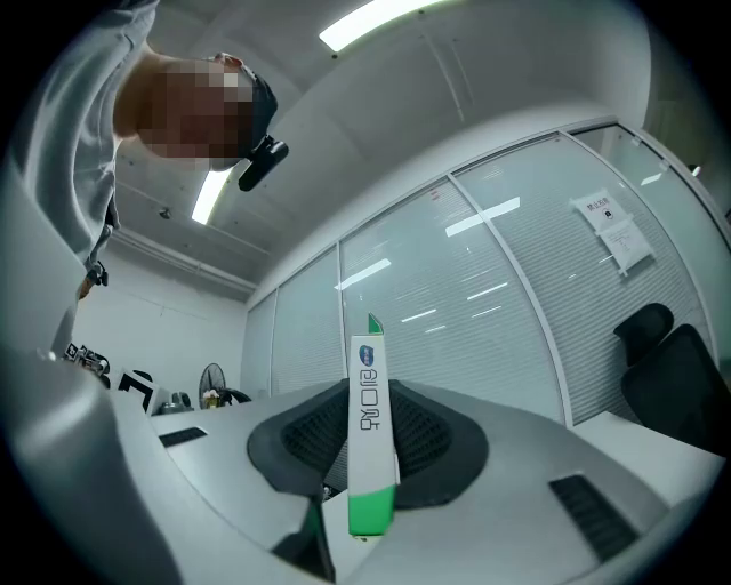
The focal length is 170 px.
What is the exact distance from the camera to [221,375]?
75.23 inches

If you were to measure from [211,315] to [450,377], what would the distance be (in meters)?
3.642

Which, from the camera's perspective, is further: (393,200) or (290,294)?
(290,294)

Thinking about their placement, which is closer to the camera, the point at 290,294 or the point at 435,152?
the point at 435,152

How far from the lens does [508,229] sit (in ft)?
2.578

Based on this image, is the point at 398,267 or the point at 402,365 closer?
the point at 402,365

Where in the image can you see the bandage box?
(371, 440)

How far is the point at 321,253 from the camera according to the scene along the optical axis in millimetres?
1833

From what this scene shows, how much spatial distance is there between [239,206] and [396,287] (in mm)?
3128

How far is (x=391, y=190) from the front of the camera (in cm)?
151.9

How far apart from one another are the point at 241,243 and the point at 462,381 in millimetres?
3994

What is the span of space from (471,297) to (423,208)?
0.786 m

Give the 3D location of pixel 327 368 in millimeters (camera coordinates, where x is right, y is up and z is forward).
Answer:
(-303, -591, 1250)

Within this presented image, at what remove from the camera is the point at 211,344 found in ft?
7.511

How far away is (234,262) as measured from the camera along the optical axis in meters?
3.186

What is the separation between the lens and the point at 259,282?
295.1cm

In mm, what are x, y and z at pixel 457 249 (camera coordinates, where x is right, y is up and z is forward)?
(545, 254, 950)

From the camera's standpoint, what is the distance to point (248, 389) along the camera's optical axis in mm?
2050
